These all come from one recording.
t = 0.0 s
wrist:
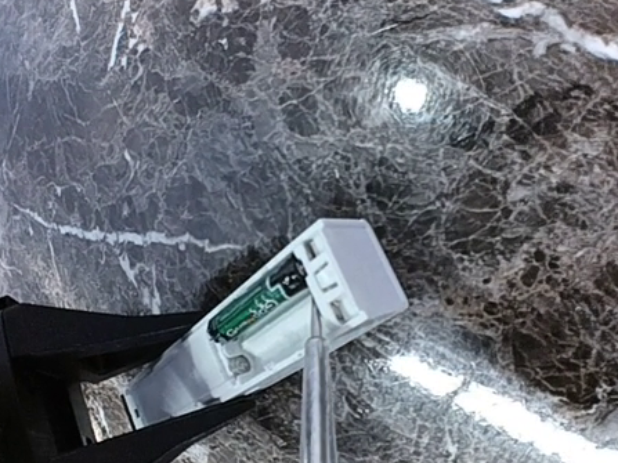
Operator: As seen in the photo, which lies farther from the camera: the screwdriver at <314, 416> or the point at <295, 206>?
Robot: the point at <295, 206>
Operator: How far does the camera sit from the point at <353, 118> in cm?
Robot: 13.9 centimetres
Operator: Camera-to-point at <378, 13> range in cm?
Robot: 13.0 centimetres
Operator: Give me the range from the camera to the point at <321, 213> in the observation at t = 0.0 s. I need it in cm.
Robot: 14.9 centimetres
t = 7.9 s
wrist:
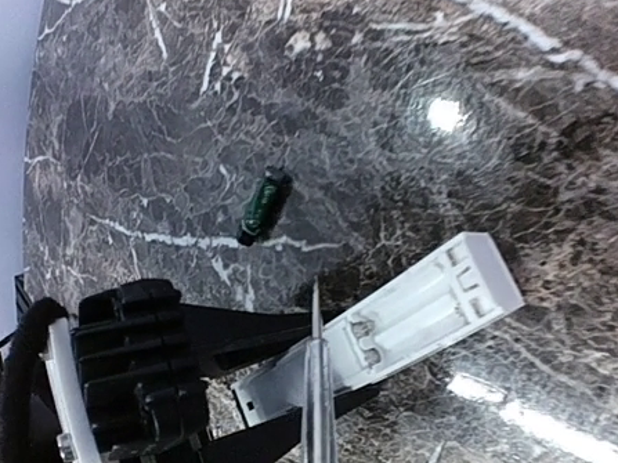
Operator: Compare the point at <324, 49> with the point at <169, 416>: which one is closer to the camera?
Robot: the point at <169, 416>
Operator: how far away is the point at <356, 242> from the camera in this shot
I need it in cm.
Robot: 20.2 centimetres
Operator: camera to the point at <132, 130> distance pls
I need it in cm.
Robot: 33.2 centimetres
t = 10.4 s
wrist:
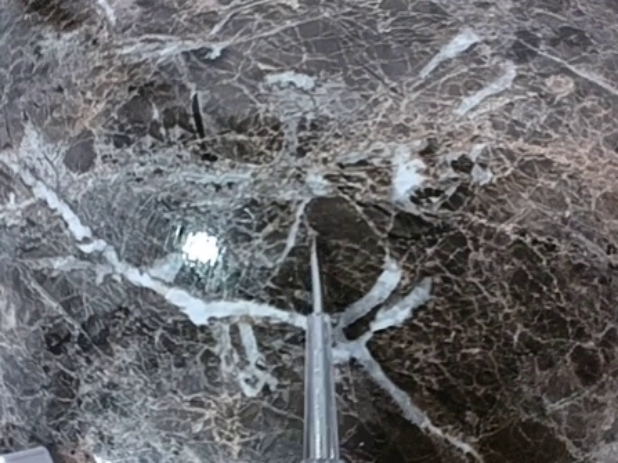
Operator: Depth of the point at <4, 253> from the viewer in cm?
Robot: 16.0 centimetres
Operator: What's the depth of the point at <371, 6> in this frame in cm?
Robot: 13.9 centimetres
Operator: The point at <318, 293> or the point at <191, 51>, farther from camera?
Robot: the point at <191, 51>
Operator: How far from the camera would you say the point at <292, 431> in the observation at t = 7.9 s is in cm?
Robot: 16.2 centimetres
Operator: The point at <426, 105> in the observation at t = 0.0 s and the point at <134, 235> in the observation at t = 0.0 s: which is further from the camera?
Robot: the point at <134, 235> in the observation at t = 0.0 s
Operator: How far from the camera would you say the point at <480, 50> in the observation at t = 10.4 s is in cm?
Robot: 12.8 centimetres
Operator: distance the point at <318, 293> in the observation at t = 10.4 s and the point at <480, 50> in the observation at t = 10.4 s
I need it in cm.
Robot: 8.5 centimetres
